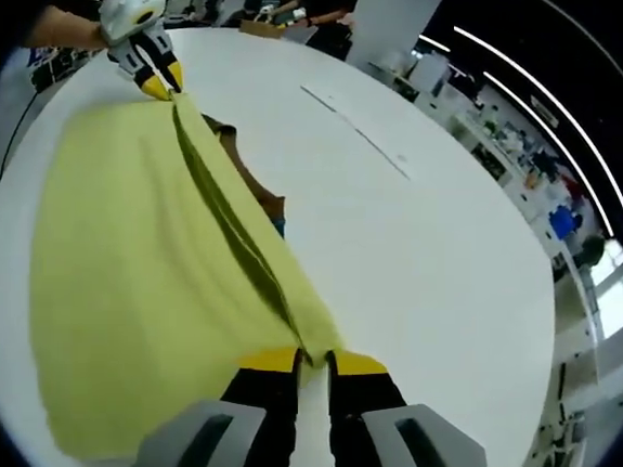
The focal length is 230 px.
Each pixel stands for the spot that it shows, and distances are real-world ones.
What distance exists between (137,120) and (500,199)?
79.3cm

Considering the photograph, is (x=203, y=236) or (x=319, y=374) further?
(x=203, y=236)

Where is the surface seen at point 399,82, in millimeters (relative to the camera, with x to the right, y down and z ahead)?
(1106, -1915, 2302)

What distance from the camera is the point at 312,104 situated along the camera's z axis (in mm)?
349

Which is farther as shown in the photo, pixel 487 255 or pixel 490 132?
pixel 490 132

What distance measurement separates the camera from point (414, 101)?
179.9 cm

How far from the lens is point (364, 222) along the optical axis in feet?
0.68

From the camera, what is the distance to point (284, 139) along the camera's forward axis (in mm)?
248

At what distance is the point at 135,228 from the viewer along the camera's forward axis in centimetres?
11.8

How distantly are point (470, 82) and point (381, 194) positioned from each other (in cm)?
473.2

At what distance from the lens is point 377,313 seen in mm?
153

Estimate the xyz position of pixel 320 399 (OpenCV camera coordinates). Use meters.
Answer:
(0.005, 0.094, 0.106)

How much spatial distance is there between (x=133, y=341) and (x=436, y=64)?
257.5 centimetres

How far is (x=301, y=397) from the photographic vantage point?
0.340ft

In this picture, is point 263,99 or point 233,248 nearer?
point 233,248

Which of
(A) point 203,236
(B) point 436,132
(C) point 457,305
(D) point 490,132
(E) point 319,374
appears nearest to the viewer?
(E) point 319,374

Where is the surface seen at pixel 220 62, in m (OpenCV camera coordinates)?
(-0.212, -0.408, 0.400)

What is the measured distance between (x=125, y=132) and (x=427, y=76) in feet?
8.04

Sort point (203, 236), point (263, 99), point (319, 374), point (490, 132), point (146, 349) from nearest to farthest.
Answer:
point (146, 349) → point (319, 374) → point (203, 236) → point (263, 99) → point (490, 132)

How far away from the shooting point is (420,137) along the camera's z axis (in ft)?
1.54

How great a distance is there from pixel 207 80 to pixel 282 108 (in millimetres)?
163

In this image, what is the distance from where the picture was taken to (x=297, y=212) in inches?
7.26

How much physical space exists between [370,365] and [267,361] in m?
0.04
